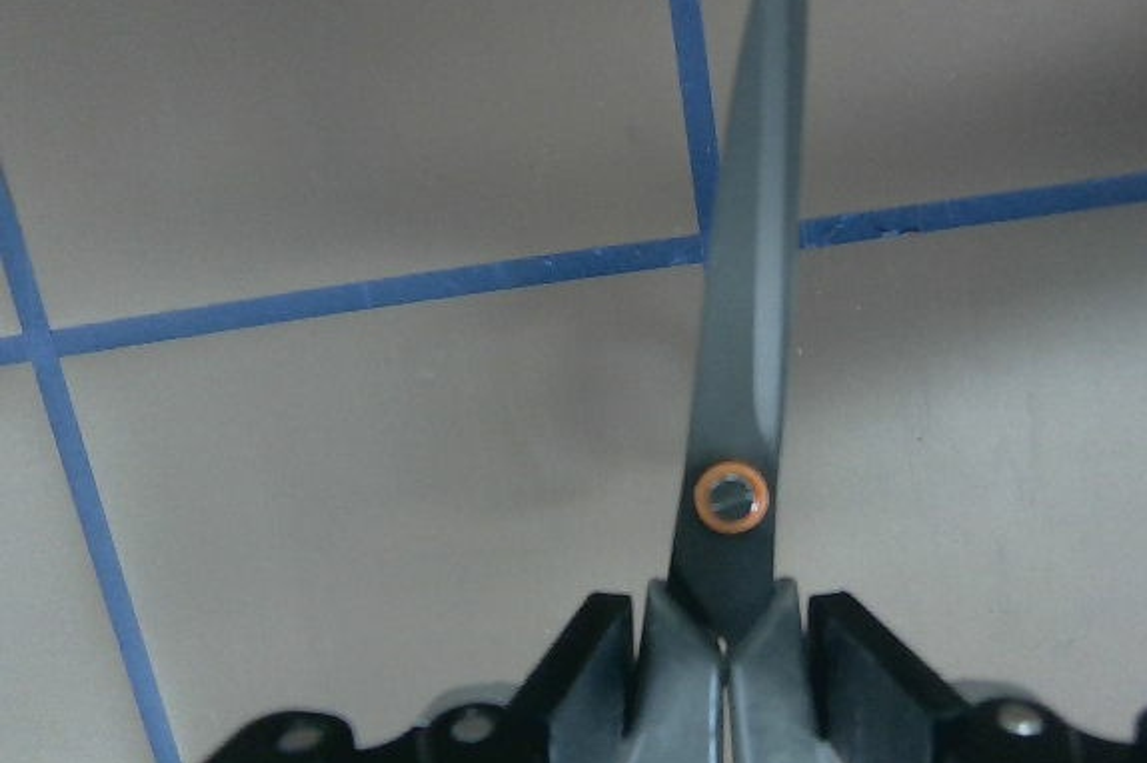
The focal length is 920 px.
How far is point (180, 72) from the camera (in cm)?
30.9
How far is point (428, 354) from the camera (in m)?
0.33
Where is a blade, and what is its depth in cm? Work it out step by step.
Position in the image: (722, 572)
Edges: (705, 265), (791, 271)
Apparent size = sqrt((791 - 705)^2 + (271 - 265)^2) = 86 px
Physical size ≈ 1.3 cm
Depth = focal length * physical size / apparent size = 920 * 1.3 / 86 = 13.9 cm
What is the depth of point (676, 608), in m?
0.14
